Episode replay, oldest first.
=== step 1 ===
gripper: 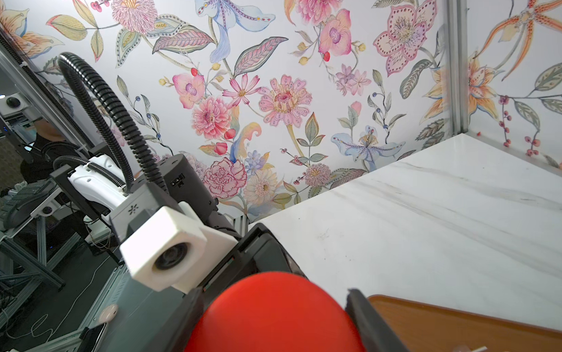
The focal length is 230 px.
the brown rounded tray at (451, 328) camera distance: 0.35 m
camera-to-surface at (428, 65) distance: 0.66 m
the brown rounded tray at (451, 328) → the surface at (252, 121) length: 0.60 m
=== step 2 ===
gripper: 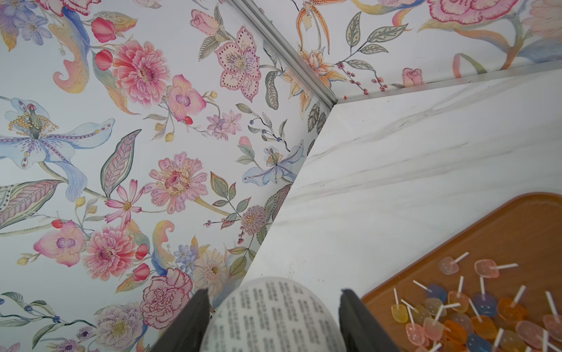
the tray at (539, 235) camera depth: 0.28 m
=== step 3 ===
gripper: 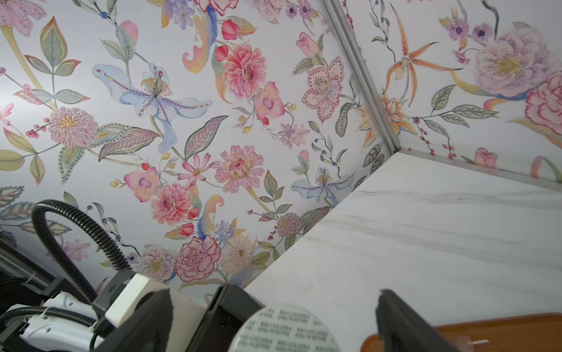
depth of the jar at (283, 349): 0.09 m
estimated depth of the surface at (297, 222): 0.82 m
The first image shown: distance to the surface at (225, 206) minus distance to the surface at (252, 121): 0.12 m
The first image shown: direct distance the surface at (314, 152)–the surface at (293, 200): 0.18 m
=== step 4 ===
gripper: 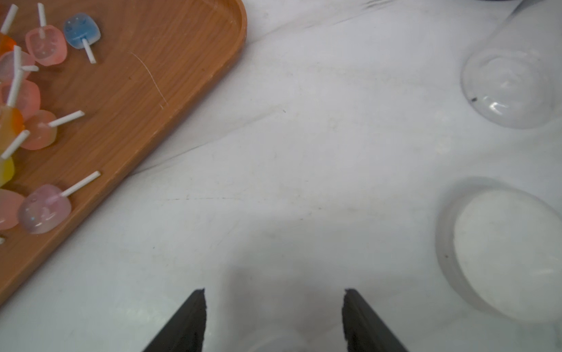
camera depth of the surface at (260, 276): 0.11 m
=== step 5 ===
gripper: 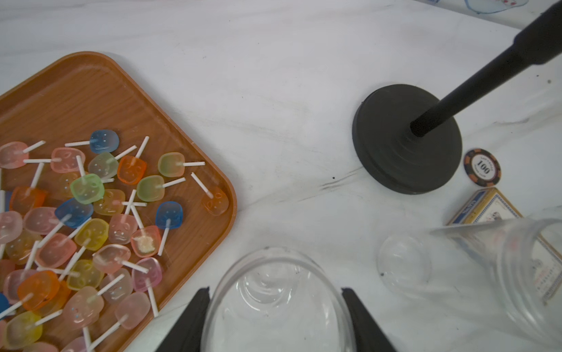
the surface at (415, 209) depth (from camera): 0.23 m
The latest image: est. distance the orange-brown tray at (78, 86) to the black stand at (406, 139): 0.32 m
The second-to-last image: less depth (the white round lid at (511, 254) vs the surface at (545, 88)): the white round lid at (511, 254)
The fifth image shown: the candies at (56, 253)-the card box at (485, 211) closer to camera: the candies
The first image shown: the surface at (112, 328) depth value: 0.66 m
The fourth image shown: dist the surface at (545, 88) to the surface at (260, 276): 0.19 m
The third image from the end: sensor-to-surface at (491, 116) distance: 0.49 m
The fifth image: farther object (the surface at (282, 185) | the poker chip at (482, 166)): the poker chip at (482, 166)
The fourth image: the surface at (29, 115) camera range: 0.13 m
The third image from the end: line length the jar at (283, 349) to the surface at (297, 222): 0.73 m
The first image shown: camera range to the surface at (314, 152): 0.75 m
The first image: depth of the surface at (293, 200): 0.82 m
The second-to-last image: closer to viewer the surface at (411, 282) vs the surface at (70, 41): the surface at (411, 282)
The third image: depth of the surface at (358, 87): 0.76 m
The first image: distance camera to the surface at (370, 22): 0.60 m
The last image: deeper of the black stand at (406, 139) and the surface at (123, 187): the black stand at (406, 139)
